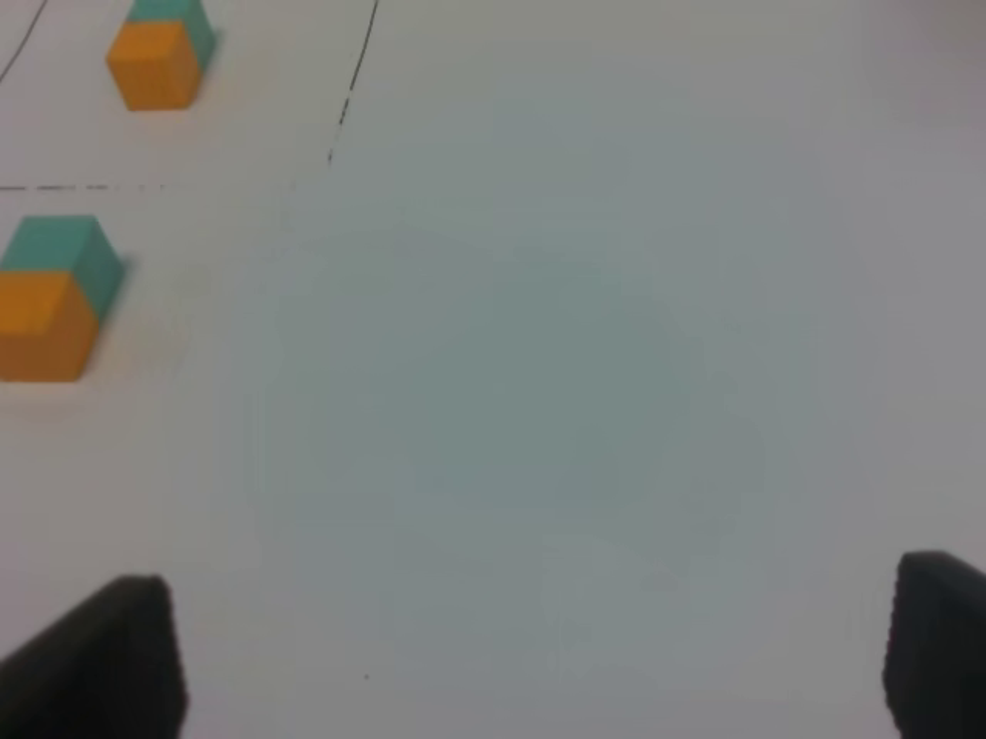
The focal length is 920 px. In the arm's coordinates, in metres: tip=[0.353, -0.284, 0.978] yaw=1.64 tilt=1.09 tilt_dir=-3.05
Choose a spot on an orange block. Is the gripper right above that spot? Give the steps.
Orange block: pixel (50, 327)
Going straight down, the gripper lands: below the image
Error right in the image ≈ -0.229 m
Error up in the image ≈ 0.258 m
Image right, in the arm's axes = (cos(yaw), sin(yaw)) = (cos(1.64), sin(1.64)) = (-0.069, 0.998)
Image up, in the arm's axes = (-sin(yaw), cos(yaw)) = (-0.998, -0.069)
Move = error right * image right + error up * image up = -0.229 * (-0.069, 0.998) + 0.258 * (-0.998, -0.069) = (-0.242, -0.246) m
Target = tip + move = (0.353, -0.284) + (-0.242, -0.246) = (0.111, -0.530) m
Distance to move = sqrt((-0.242)^2 + (-0.246)^2) = 0.345 m
Lined up (within 0.02 m)? 0.345 >= 0.02, so no
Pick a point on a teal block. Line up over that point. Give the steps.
Teal block: pixel (50, 242)
Going straight down, the gripper lands: below the image
Error right in the image ≈ -0.240 m
Error up in the image ≈ 0.310 m
Image right, in the arm's axes = (cos(yaw), sin(yaw)) = (cos(1.64), sin(1.64)) = (-0.069, 0.998)
Image up, in the arm's axes = (-sin(yaw), cos(yaw)) = (-0.998, -0.069)
Move = error right * image right + error up * image up = -0.240 * (-0.069, 0.998) + 0.310 * (-0.998, -0.069) = (-0.293, -0.261) m
Target = tip + move = (0.353, -0.284) + (-0.293, -0.261) = (0.060, -0.545) m
Distance to move = sqrt((-0.293)^2 + (-0.261)^2) = 0.392 m
Lined up before moving (within 0.02 m)? 0.392 >= 0.02, so no
